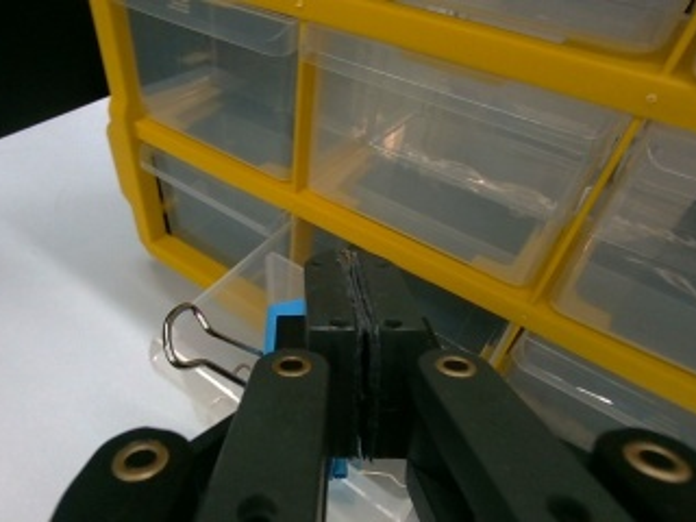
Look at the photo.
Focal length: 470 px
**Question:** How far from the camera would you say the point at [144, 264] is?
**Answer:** Around 35.2 cm

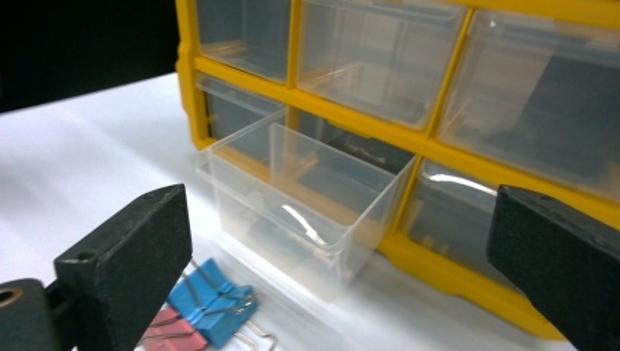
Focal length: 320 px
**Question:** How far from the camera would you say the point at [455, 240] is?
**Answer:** Around 24.6 cm

